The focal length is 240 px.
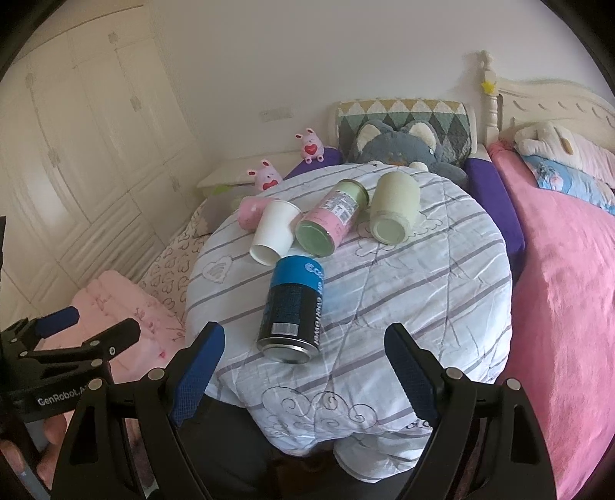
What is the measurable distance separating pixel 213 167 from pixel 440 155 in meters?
1.89

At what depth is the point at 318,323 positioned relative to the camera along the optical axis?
24.0cm

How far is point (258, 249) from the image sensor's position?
351 mm

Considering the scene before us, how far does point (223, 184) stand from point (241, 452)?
5.031 feet

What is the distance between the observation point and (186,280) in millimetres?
1129

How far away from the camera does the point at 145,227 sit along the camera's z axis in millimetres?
1627

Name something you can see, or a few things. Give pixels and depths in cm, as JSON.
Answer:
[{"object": "pale green jar", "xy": [392, 207], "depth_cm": 30.5}, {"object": "pink-and-green can", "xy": [331, 223], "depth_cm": 32.7}, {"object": "white cup", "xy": [274, 232], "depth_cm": 34.6}, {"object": "blue-and-black can", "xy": [293, 307], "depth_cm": 23.5}, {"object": "striped quilt", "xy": [423, 292], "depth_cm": 26.5}, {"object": "pink cup", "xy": [250, 212], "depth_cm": 42.1}]

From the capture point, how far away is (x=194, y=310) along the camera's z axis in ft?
1.15

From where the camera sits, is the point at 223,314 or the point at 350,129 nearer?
the point at 223,314

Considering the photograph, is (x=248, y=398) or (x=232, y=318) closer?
(x=248, y=398)

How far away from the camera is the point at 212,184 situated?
5.113ft

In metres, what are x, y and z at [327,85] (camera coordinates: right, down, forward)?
(0.140, -1.014, 1.065)

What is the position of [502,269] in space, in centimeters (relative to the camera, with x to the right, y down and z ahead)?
(28.5, 0.7, 25.0)

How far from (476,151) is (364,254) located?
3.154 feet

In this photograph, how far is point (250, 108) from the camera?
4.543 ft

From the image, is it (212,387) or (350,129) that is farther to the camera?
(350,129)

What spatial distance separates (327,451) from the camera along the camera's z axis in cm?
35.7

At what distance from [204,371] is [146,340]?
687mm
